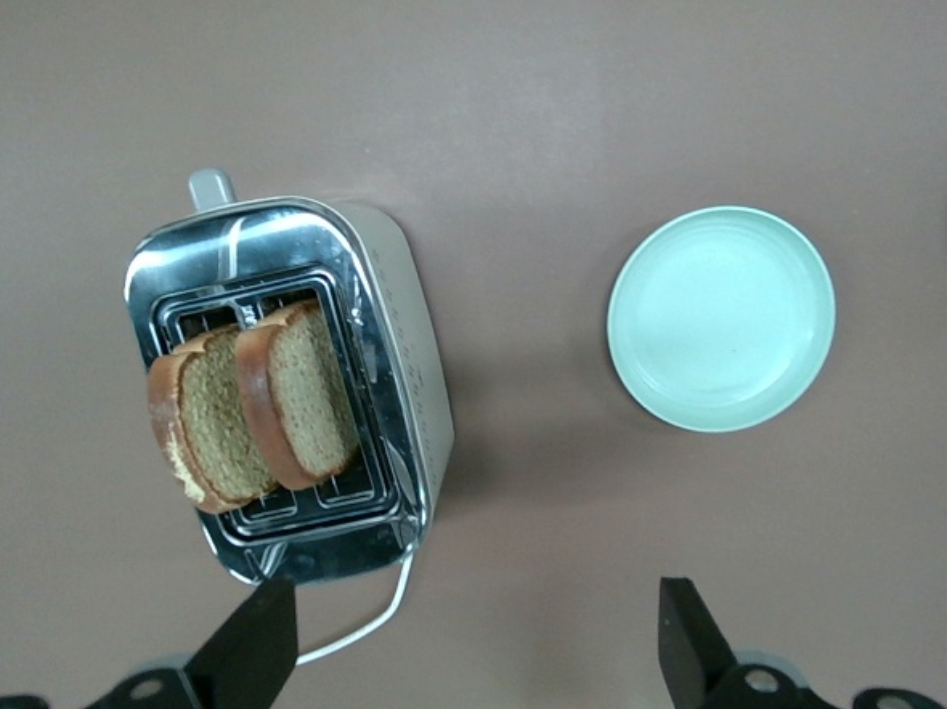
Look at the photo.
In the approach direction, what's the distance between the fingertips and the bread slice at pixel <297, 413>? Answer: 196 mm
In the approach direction, what's the distance between the fingertips and the green plate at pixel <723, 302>? Answer: 394 mm
In the approach direction, what's the distance between the fingertips and the toaster? Answer: 209 mm
